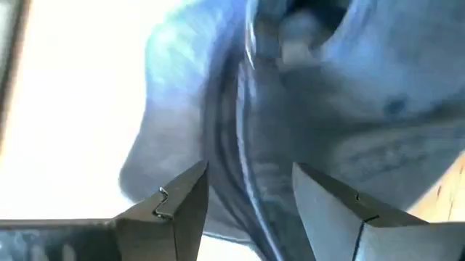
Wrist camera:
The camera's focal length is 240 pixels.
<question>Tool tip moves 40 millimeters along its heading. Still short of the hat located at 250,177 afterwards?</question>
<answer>Yes</answer>
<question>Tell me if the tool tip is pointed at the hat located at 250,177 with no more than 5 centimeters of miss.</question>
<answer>Yes</answer>
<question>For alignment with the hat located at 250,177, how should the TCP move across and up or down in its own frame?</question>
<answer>2 millimeters right, 37 millimeters down</answer>
